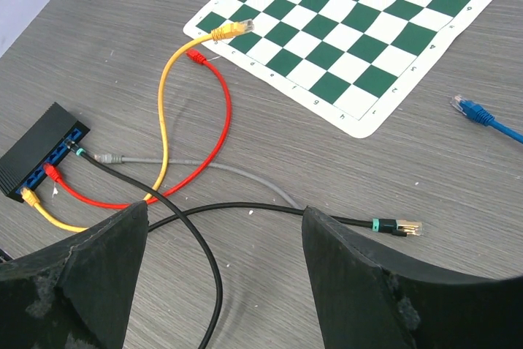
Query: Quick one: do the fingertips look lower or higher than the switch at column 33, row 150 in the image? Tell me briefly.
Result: In the image, the fingertips appear lower than the switch at column 33, row 150.
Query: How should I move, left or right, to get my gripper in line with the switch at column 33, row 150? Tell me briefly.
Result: Left, judging by the image.
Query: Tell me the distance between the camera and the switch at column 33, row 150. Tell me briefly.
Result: Roughly 44.0 cm from the viewpoint.
